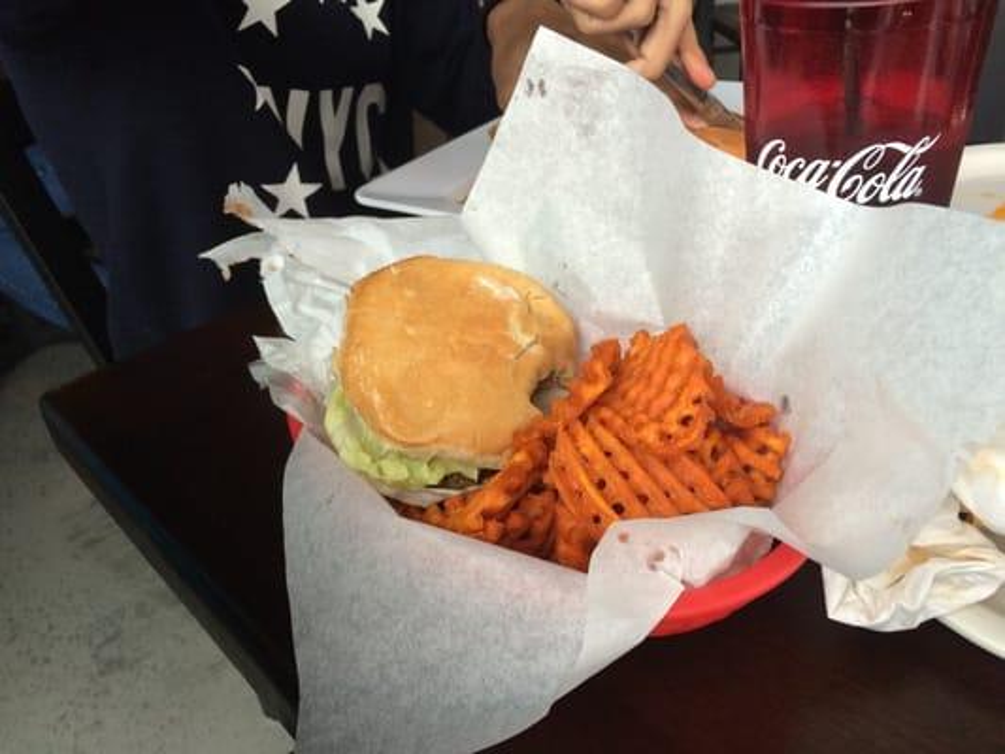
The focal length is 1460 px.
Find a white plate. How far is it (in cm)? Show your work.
Location: (459, 172)
Endpoints: (357, 198), (741, 85)
Size in pixels = √((741 − 357)² + (198 − 85)²) = 400 px
Physical size ≈ 24.5 cm
Distance = focal length × physical size ÷ size in pixels = 1460 × 24.5 ÷ 400 = 89.4 cm
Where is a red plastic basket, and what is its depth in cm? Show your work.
Location: (717, 590)
Endpoints: (291, 436), (770, 590)
Size in pixels = √((770 − 291)² + (590 − 436)²) = 503 px
Physical size ≈ 18.1 cm
Distance = focal length × physical size ÷ size in pixels = 1460 × 18.1 ÷ 503 = 52.5 cm
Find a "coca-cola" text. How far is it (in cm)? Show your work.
Location: (856, 170)
Endpoints: (758, 166), (922, 174)
Size in pixels = √((922 − 758)² + (174 − 166)²) = 164 px
Physical size ≈ 6.6 cm
Distance = focal length × physical size ÷ size in pixels = 1460 × 6.6 ÷ 164 = 58.8 cm
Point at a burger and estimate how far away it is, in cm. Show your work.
Location: (442, 370)
Endpoints: (344, 460), (538, 283)
Size in pixels = √((538 − 344)² + (460 − 283)²) = 263 px
Physical size ≈ 11.0 cm
Distance = focal length × physical size ÷ size in pixels = 1460 × 11.0 ÷ 263 = 61.1 cm
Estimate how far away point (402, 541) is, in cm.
53.4
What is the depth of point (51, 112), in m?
1.00
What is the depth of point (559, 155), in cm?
63.6
